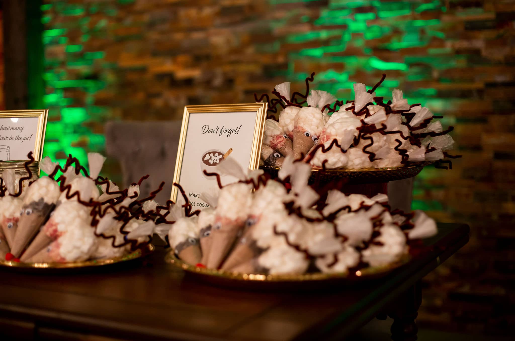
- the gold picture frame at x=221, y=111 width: 168 mm.
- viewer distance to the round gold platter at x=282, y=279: 831 mm.
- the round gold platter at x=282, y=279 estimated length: 283 mm.
